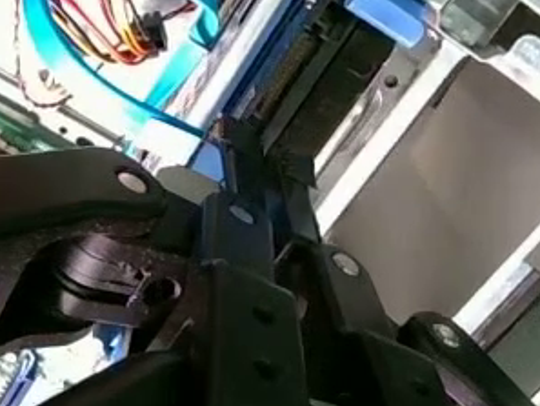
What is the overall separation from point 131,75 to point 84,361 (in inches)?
6.12

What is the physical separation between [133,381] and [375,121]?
0.352ft

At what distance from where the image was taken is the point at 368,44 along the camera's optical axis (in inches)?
6.42

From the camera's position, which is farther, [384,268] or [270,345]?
[384,268]

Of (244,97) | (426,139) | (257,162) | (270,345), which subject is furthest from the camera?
(426,139)

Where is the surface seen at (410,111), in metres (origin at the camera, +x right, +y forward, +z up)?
(0.032, 0.169, 0.021)

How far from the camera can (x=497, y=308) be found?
0.578ft

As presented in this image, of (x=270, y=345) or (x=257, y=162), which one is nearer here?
(x=270, y=345)

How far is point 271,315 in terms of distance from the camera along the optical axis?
3.68 inches

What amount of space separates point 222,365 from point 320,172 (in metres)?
0.105

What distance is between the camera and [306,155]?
0.170 meters

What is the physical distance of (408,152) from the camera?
1.031 ft

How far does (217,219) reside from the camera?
115mm

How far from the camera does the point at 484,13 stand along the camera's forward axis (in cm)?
16.3

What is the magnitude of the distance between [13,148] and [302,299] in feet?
0.734

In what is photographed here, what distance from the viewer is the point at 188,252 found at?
11.3cm

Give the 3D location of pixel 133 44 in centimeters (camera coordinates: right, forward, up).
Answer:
(-4.8, 25.0, 5.5)

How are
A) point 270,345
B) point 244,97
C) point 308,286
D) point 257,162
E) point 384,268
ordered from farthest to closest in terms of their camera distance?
point 384,268, point 244,97, point 257,162, point 308,286, point 270,345

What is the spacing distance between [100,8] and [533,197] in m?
0.148

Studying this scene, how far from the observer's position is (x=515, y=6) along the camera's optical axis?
0.164 meters

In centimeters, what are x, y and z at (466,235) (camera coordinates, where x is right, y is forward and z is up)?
(6.0, 22.8, -1.0)

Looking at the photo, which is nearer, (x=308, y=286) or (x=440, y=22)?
(x=308, y=286)

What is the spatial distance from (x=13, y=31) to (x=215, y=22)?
0.125m
